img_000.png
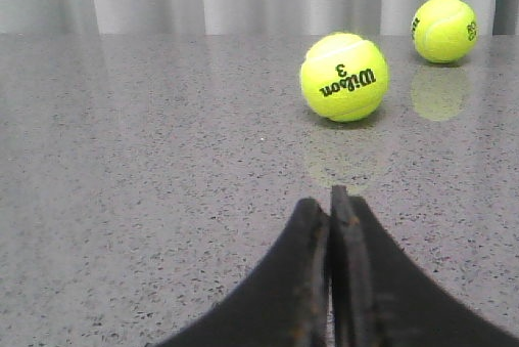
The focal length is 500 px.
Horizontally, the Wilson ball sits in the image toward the right.
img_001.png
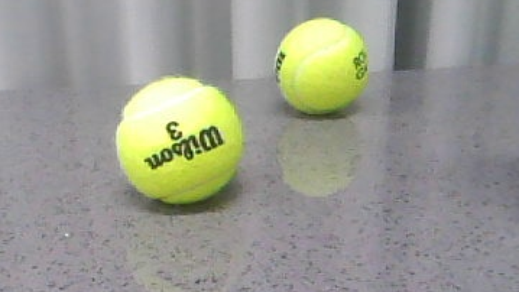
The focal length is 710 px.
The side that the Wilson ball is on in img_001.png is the left.
